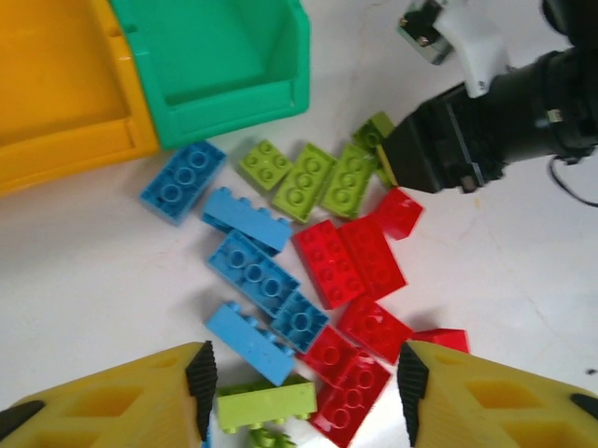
Question: Which direction, right or left, would a robot push the blue lego at <237, 260> to get it to the red lego at <334, 277>?
Answer: right

Question: To head to the blue brick at <177, 187>, should the red lego at <334, 277> move down or up in the image?
Answer: up

Question: Does the blue brick at <177, 187> have a width smaller than 2 inches?
Answer: yes

Question: I'm trying to figure out the layout here. Is the red lego at <334, 277> on the left or the right of the blue brick at <177, 187> in the photo?
Answer: right

Question: When the blue lego at <237, 260> is moved to the blue brick at <177, 187>, is the motion up or down in the image?
Answer: up

Question: Does the red lego at <334, 277> come in wider than 3 inches?
Answer: no

